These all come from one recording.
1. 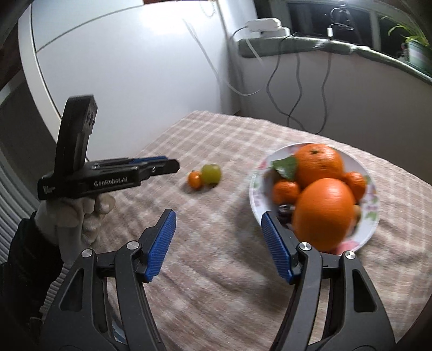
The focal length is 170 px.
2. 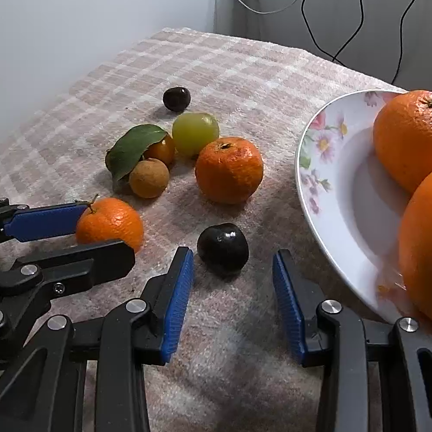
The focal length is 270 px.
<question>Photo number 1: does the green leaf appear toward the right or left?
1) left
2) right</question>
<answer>2</answer>
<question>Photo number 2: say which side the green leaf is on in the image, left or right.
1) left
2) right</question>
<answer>1</answer>
